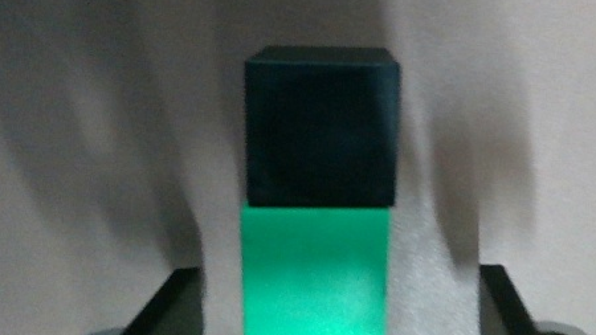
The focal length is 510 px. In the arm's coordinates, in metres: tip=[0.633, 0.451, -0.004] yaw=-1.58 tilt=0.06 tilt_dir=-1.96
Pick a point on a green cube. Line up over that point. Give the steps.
Green cube: at (314, 276)
Where the gripper would land: (340, 278)
Offset right in the picture: about -0.006 m
Offset up in the picture: about 0.020 m
Picture right, in the arm's axes = (cos(yaw), sin(yaw)) = (cos(-1.58), sin(-1.58)) = (-0.009, -1.000)
Picture up, in the arm's axes = (-sin(yaw), cos(yaw)) = (1.000, -0.009)
Move = offset right * picture right + offset up * picture up = -0.006 * (-0.009, -1.000) + 0.020 * (1.000, -0.009) = (0.020, 0.006) m
New position = tip + move = (0.633, 0.451) + (0.020, 0.006) = (0.653, 0.457) m
Distance to move = sqrt(0.020^2 + 0.006^2) = 0.021 m
Lined up already (within 0.02 m)? 0.021 >= 0.02, so no
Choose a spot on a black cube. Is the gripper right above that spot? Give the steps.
Black cube: at (322, 123)
Where the gripper would land: (340, 278)
Offset right in the picture: about -0.003 m
Offset up in the picture: about 0.058 m
Picture right, in the arm's axes = (cos(yaw), sin(yaw)) = (cos(-1.58), sin(-1.58)) = (-0.009, -1.000)
Picture up, in the arm's axes = (-sin(yaw), cos(yaw)) = (1.000, -0.009)
Move = offset right * picture right + offset up * picture up = -0.003 * (-0.009, -1.000) + 0.058 * (1.000, -0.009) = (0.058, 0.002) m
New position = tip + move = (0.633, 0.451) + (0.058, 0.002) = (0.691, 0.453) m
Distance to move = sqrt(0.058^2 + 0.002^2) = 0.058 m
Lined up (within 0.02 m)? 0.058 >= 0.02, so no
